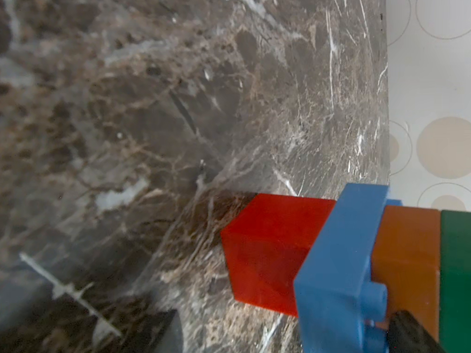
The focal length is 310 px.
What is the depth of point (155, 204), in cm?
9.5
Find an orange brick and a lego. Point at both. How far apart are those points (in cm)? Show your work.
Orange brick: pixel (408, 240), depth ≈ 10.1 cm
Lego: pixel (342, 302), depth ≈ 8.5 cm
Gap in the image plane ≈ 2.7 cm
Depth gap = 10.1 - 8.5 = 1.6 cm
Total distance = √(gap in the image plane² + depth gap²) = √(2.7² + 1.6²) = 3.1 cm
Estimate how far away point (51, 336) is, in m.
0.070
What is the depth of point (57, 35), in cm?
7.0
